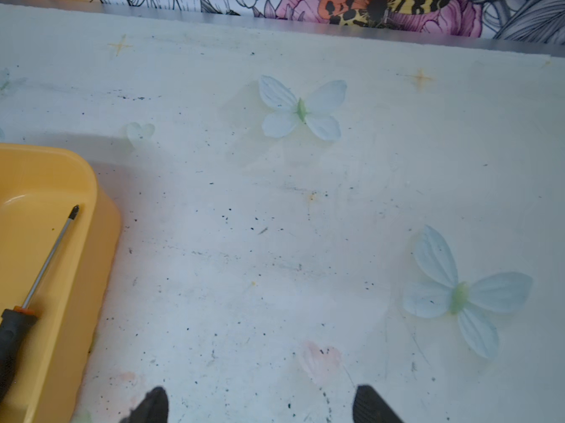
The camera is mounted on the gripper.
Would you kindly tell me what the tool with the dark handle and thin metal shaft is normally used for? Turning screws.
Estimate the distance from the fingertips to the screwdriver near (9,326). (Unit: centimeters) ~25.9 centimetres
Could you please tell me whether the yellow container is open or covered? It is open.
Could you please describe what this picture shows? A worn white surface decorated with pale butterflies, hearts and sparkles has a yellow container holding a screwdriver at its left side, with two dark gripper tips at the bottom edge.
